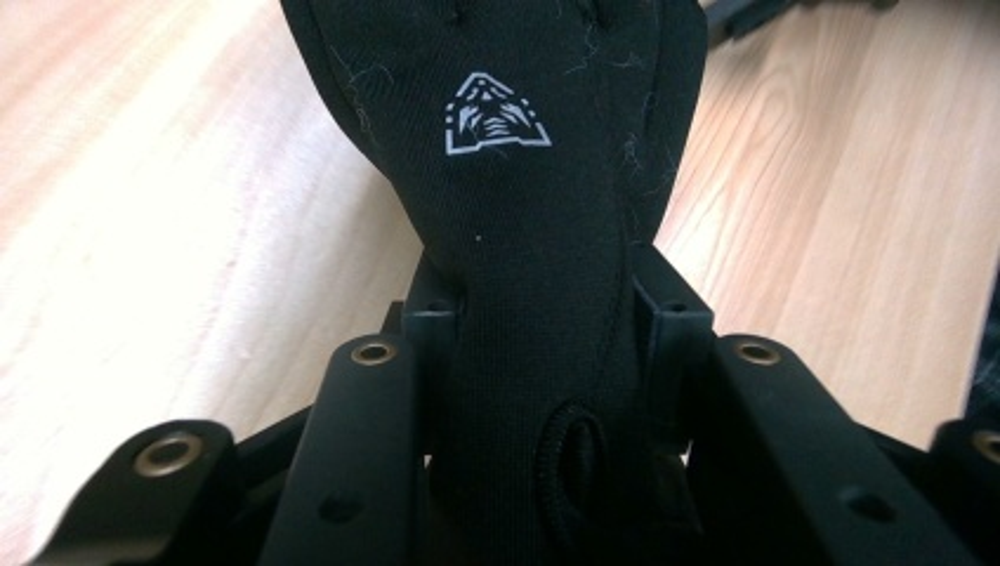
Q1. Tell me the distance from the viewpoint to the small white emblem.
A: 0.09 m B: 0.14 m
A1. A: 0.09 m

